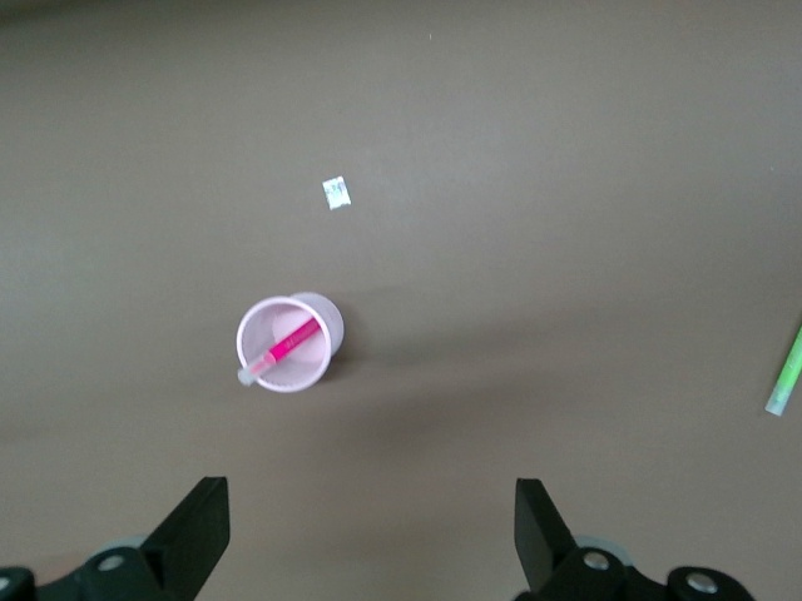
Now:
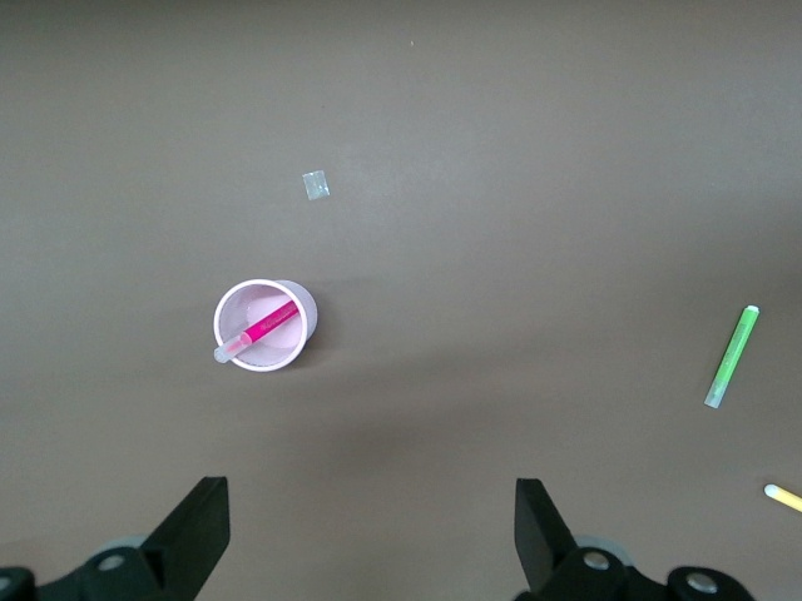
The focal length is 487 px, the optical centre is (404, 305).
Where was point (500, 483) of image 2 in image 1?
hidden
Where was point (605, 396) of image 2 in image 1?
[652, 404]
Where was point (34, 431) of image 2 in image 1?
[74, 448]
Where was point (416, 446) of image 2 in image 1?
[450, 459]
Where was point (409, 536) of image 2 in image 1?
[446, 550]
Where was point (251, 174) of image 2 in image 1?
[270, 185]
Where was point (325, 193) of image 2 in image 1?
[346, 201]
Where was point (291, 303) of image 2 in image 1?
[313, 320]
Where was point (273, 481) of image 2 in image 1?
[306, 495]
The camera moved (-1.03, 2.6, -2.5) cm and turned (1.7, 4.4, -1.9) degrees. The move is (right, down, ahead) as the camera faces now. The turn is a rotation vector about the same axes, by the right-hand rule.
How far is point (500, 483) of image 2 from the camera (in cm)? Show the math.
In image 1: hidden, so can't triangulate
Estimated depth ~ 59.3 cm
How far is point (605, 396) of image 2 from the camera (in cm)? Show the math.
In image 1: (652, 404)
Lens distortion: small
Without the rotation = (652, 404) rotated by (-1.7, -4.4, 1.9) degrees = (605, 423)
Disparity in y = 423 - 396 = 27 px
Pixels from centre = 423 - 305 = 118 px
Depth = (focal length * move down - pixels from centre * move ahead) / disparity = (487 * 2.6 - 118 * (-2.5)) / 27 = (1266.2 - (-295)) / 27 = 1561.2 / 27 = 57.8 cm
